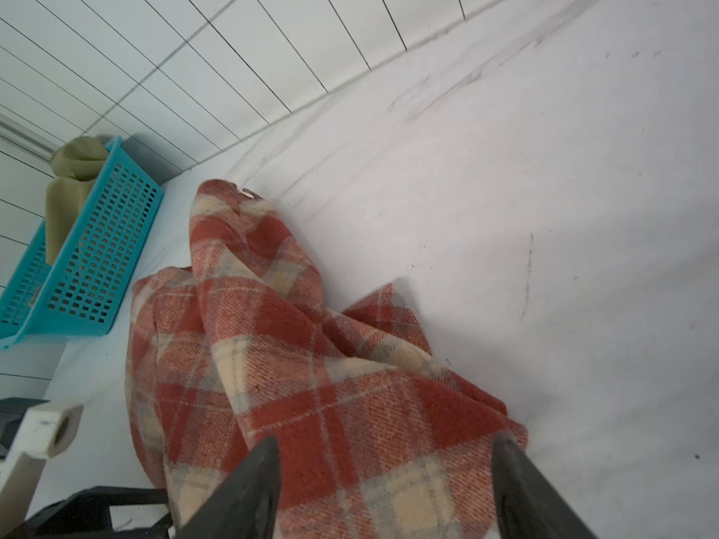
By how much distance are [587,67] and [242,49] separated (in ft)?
1.36

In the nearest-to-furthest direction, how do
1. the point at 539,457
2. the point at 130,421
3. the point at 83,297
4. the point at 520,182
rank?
the point at 539,457 → the point at 520,182 → the point at 130,421 → the point at 83,297

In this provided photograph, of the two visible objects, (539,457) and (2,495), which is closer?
(539,457)

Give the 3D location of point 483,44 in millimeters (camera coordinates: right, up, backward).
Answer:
(134, 226, -335)

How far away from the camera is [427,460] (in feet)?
0.59

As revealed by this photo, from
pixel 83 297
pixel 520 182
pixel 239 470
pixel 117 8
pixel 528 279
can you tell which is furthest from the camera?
pixel 83 297

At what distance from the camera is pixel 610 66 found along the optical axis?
0.790ft

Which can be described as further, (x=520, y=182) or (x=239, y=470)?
(x=520, y=182)

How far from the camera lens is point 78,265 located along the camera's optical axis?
53.5 centimetres

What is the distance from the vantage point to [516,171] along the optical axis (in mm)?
254

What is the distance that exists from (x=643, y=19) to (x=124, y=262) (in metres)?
0.75

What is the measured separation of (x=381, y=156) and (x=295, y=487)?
0.29m

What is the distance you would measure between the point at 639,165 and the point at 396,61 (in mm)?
321

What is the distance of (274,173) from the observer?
0.47 meters

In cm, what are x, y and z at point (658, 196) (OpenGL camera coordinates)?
(19.0, 4.3, -18.9)

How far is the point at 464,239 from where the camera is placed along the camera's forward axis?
0.843 feet

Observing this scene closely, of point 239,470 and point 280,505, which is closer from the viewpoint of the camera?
point 239,470

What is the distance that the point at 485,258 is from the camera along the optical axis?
0.790 ft

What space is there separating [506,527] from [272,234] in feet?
1.00

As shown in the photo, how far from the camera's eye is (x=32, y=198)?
0.69 meters

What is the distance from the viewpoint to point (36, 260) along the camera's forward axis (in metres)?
0.68

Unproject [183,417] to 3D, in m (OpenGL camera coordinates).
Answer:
(-0.141, -0.111, -0.274)

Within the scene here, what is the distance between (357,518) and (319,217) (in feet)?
0.89
